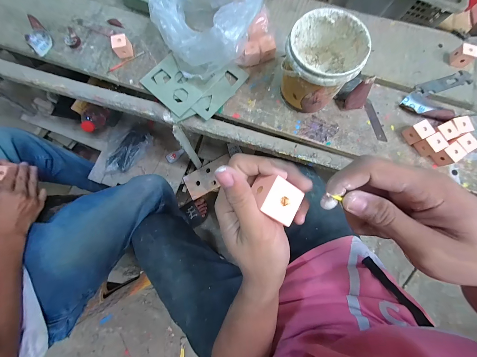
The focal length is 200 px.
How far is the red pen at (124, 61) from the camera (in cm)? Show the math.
Opposite edges: (108, 71), (144, 51)
Physical span parallel to the image plane: about 9.1 cm
Span in the image = sqrt((144 - 108)^2 + (71 - 51)^2) = 41 px
Distance from the camera = focal length * physical span / span in the image = 200 * 9.1 / 41 = 44.4 cm
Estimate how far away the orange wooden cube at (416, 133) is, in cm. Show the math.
Opposite edges: (404, 139), (431, 125)
Physical span parallel to the image plane: about 5.9 cm
Span in the image = sqrt((431 - 404)^2 + (139 - 125)^2) = 30 px
Distance from the camera = focal length * physical span / span in the image = 200 * 5.9 / 30 = 39.3 cm
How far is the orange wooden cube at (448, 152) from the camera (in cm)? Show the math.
Opposite edges: (435, 163), (462, 147)
Physical span parallel to the image plane: about 6.0 cm
Span in the image = sqrt((462 - 435)^2 + (163 - 147)^2) = 31 px
Distance from the camera = focal length * physical span / span in the image = 200 * 6.0 / 31 = 38.7 cm
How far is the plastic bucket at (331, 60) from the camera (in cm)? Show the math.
Opposite edges: (316, 8), (316, 111)
Physical span parallel to the image plane: about 19.0 cm
Span in the image = 111 - 8 = 103 px
Distance from the camera = focal length * physical span / span in the image = 200 * 19.0 / 103 = 36.9 cm
